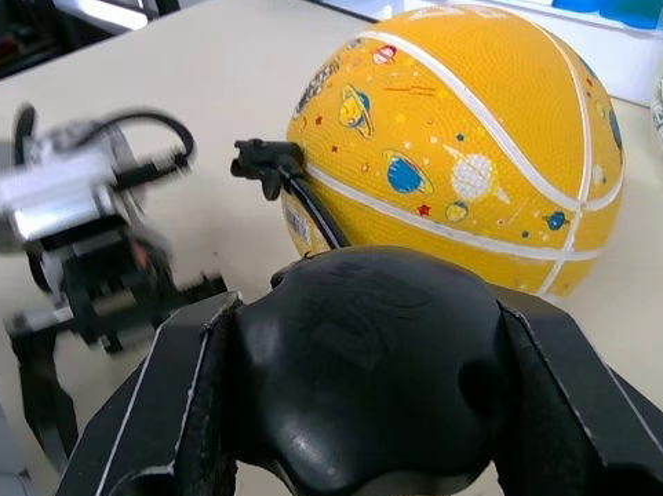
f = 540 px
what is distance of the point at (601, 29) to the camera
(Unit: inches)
18.3in
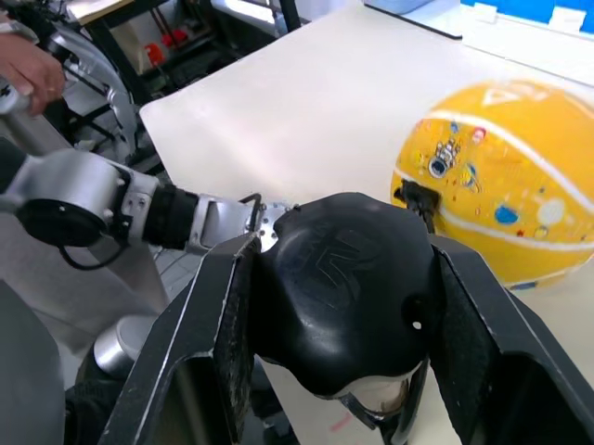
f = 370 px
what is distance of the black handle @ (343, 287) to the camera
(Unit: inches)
2.9in
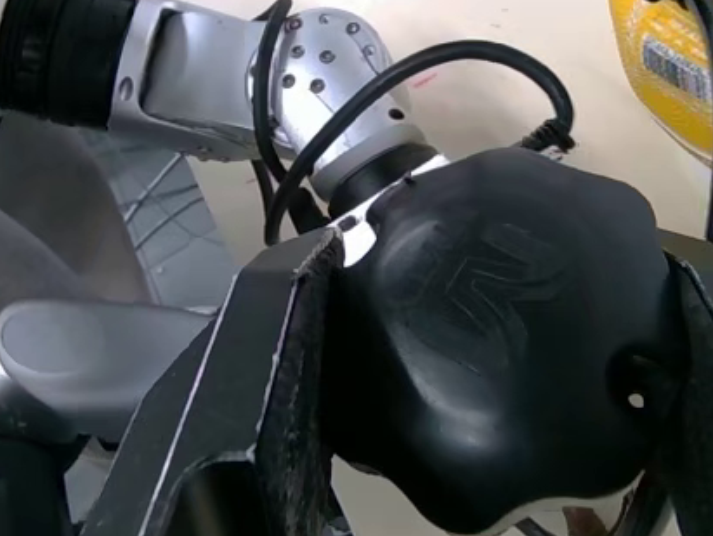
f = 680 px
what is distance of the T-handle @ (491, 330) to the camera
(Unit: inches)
2.9in
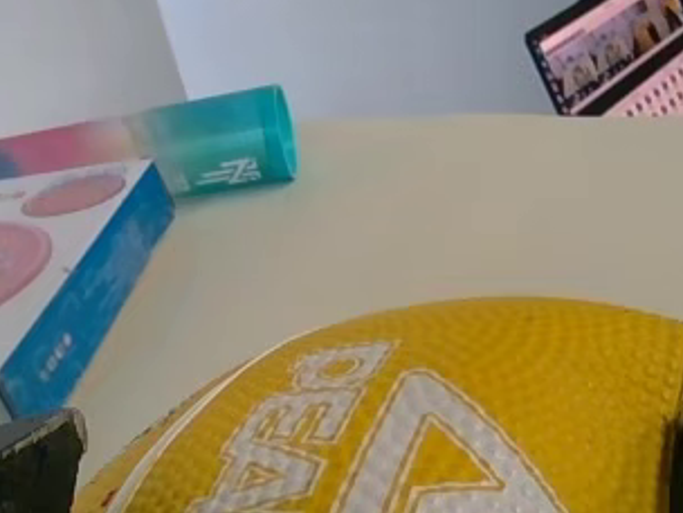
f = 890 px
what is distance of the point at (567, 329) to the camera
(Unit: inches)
4.2in
